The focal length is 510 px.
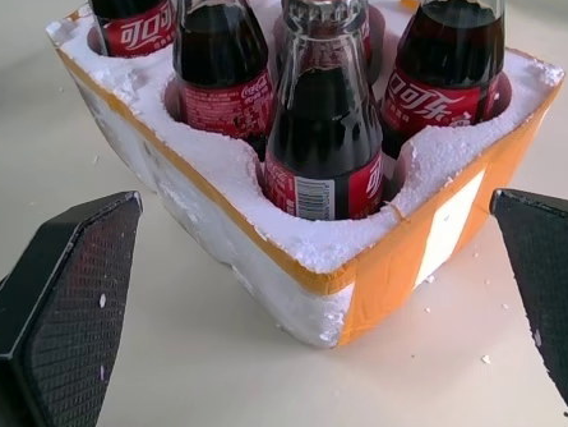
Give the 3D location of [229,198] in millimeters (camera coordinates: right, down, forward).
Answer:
(-23, -6, 213)

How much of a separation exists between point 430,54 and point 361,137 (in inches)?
2.41

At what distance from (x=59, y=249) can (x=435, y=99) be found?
0.651 feet

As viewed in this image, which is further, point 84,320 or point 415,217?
point 415,217

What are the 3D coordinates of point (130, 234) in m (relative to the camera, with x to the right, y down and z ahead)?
(-0.029, 0.004, 0.094)

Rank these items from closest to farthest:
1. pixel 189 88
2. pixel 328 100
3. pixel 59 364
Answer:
pixel 59 364
pixel 328 100
pixel 189 88

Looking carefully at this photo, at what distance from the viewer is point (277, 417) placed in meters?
0.247

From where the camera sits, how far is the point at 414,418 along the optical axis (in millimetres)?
244

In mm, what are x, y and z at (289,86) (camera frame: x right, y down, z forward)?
(2, -47, 183)

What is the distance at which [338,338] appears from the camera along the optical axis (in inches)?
9.97

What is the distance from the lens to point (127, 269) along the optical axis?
3.64 inches

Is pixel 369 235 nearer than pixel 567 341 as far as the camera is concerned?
No

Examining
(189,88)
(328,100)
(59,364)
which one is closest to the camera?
(59,364)

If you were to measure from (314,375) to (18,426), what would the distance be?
0.211 meters

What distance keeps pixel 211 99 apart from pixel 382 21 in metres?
0.117

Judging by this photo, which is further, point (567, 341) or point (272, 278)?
point (272, 278)

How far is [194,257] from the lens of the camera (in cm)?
30.4

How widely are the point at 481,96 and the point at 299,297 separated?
0.399 feet

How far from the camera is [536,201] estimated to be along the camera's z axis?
9.3cm

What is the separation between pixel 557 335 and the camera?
8.6 centimetres

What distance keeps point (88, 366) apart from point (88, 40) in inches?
11.34

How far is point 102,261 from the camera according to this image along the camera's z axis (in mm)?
80

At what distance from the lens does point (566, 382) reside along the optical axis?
8.4cm
